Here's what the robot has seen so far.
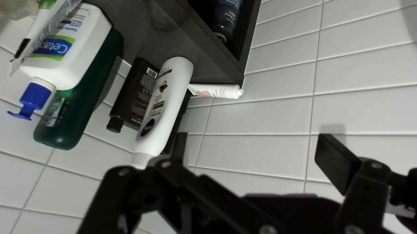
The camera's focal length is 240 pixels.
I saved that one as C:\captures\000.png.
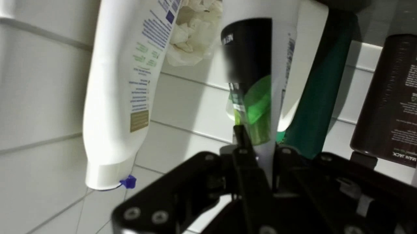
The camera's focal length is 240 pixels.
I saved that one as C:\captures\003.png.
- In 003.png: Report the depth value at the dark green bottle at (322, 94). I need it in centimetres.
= 24.5
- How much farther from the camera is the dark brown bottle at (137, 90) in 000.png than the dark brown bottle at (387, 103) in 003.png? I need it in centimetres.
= 21.8
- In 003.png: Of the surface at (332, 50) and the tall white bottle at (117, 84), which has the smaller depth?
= tall white bottle at (117, 84)
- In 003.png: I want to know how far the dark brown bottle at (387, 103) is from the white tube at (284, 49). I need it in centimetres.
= 20.5
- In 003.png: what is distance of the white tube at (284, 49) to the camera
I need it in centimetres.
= 13.4
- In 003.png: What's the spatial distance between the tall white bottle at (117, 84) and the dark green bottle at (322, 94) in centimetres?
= 19.7
